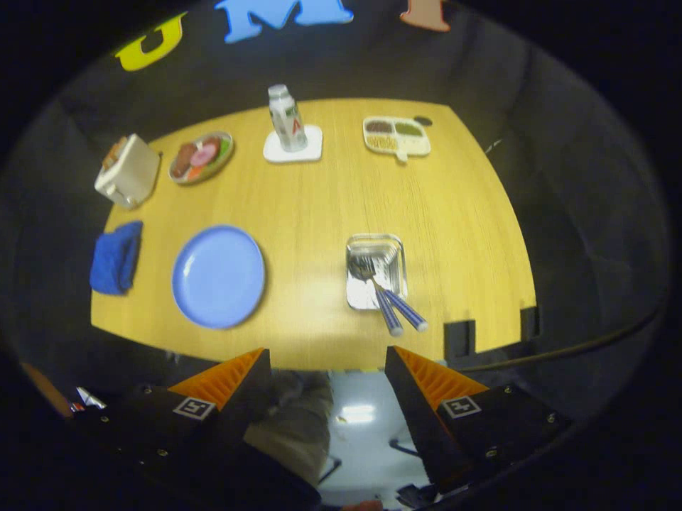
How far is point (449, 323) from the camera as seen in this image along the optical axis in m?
0.35

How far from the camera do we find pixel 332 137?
49.9 centimetres

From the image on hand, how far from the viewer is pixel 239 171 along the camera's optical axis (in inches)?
19.11

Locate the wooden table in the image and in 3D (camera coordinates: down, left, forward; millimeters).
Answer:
(312,206), at (-109, 55, 443)

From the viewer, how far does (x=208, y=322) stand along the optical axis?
36.5cm

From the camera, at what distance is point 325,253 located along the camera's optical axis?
41.4cm

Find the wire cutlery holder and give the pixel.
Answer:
[381,276]

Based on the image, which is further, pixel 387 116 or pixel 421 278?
pixel 387 116

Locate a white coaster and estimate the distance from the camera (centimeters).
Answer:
[296, 155], 48.1 centimeters

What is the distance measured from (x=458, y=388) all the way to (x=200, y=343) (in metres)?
0.46

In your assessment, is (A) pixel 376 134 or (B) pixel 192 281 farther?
(A) pixel 376 134

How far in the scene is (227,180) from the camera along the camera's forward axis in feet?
1.57

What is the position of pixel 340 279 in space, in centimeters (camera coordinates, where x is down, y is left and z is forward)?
(4.7, 0.0, 40.0)

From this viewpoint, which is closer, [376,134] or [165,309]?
[165,309]

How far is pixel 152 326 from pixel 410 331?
1.807 ft

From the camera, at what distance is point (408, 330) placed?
0.37m

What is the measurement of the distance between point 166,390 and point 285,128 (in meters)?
0.51

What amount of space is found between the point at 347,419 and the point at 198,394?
3.652ft

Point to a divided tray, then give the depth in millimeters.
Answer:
(396, 135), 473 millimeters

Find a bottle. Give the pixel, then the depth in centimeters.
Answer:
[286, 118], 37.5 centimeters

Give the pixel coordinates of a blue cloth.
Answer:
[115,257]

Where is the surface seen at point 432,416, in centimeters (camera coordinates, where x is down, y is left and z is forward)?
(7.6, -3.9, 6.8)

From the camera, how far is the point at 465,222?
1.358 feet
